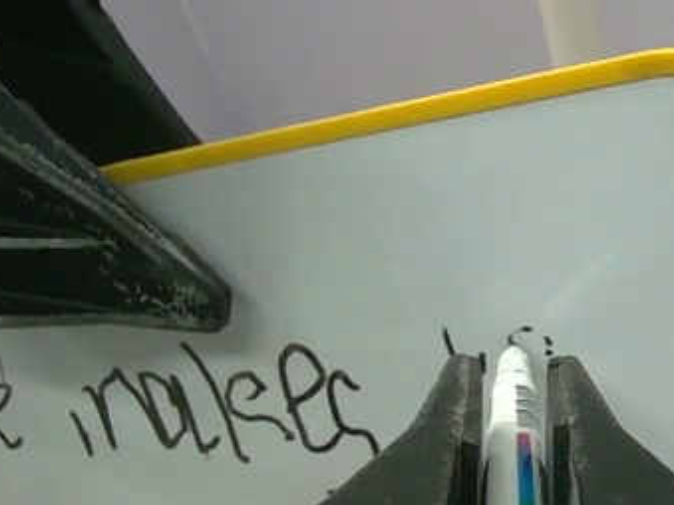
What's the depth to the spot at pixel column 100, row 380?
Approximately 285 millimetres.
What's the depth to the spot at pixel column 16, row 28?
Approximately 262 millimetres.
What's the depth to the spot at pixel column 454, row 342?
Approximately 227 millimetres.
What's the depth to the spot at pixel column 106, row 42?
Approximately 263 millimetres.
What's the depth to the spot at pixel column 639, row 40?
Approximately 614 millimetres.
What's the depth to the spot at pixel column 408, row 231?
Approximately 226 millimetres.
